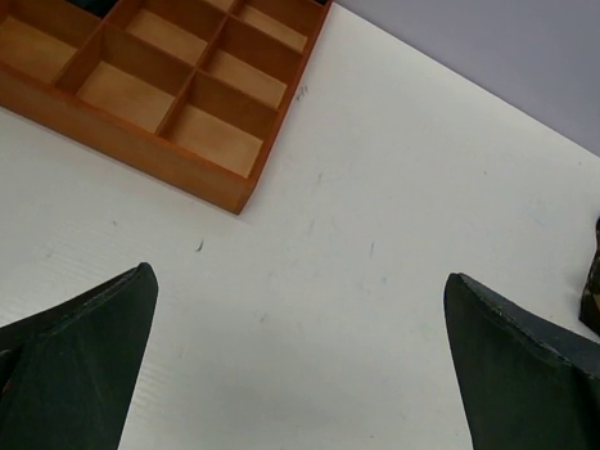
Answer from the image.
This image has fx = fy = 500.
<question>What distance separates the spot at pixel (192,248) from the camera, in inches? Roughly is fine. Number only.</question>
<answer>17</answer>
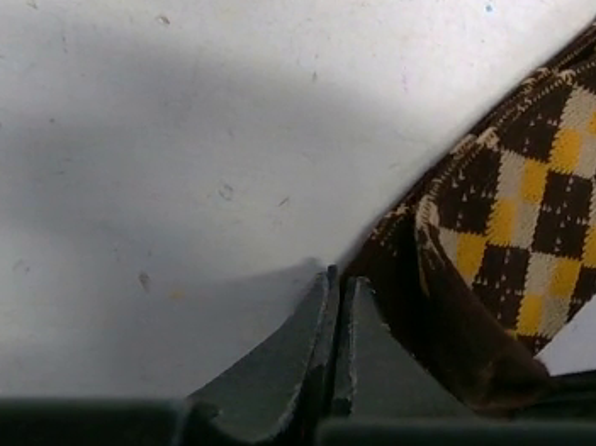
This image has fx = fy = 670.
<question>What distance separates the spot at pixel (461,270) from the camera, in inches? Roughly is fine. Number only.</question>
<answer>7</answer>
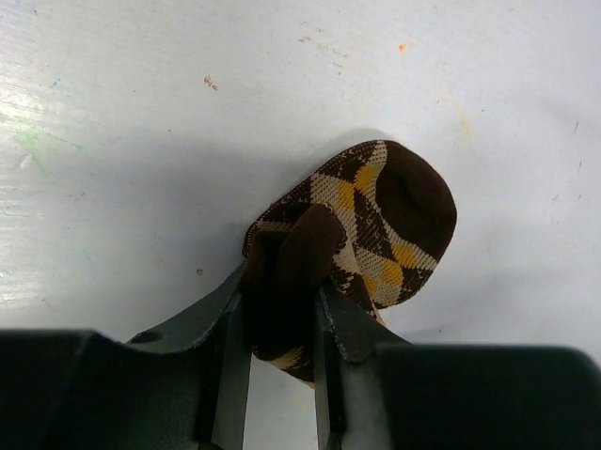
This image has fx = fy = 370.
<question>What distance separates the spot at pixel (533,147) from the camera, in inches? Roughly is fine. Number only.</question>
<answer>11</answer>
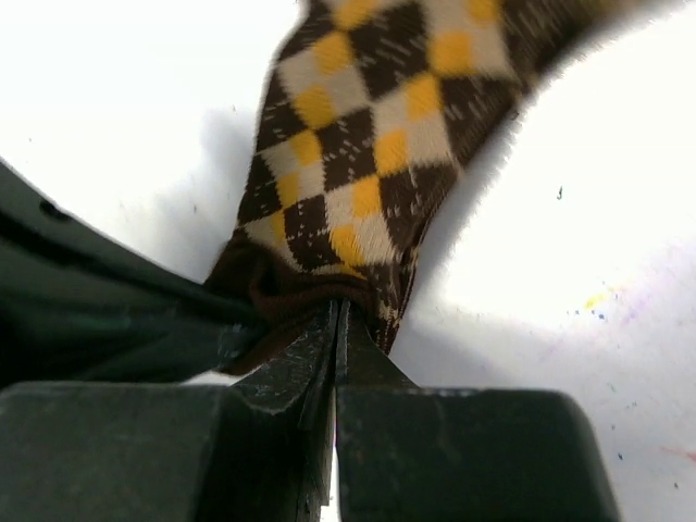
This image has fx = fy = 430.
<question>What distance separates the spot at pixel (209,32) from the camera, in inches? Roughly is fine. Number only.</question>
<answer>7</answer>
